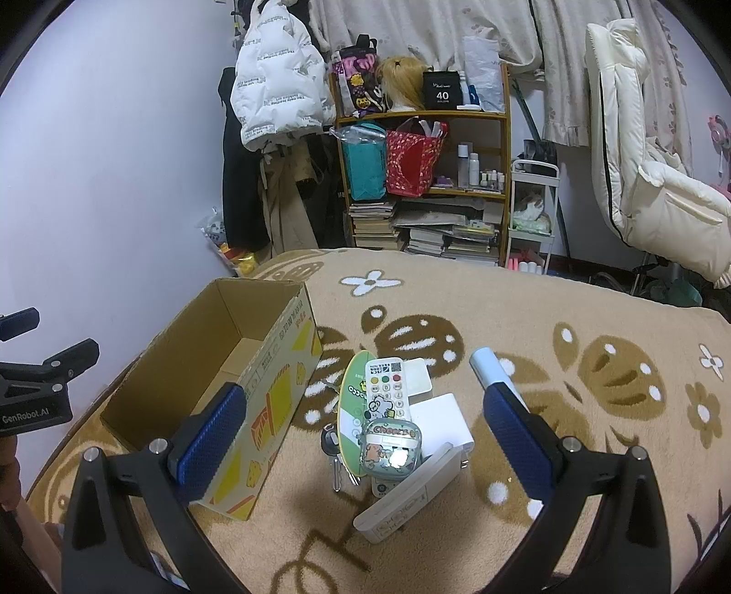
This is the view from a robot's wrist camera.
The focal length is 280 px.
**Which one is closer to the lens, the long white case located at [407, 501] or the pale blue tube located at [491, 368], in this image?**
The long white case.

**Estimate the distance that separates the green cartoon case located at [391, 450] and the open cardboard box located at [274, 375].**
Approx. 0.127 m.

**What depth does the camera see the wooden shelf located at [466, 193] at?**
Approx. 0.996 m.

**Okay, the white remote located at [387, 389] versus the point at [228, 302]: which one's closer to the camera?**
The white remote located at [387, 389].

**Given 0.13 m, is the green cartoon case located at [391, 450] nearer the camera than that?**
No.

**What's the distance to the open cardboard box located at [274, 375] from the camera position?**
Approx. 0.253 m.

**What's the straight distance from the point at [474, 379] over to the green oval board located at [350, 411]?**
Approx. 0.152 m.

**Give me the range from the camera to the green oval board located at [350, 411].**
Approx. 0.271 m.

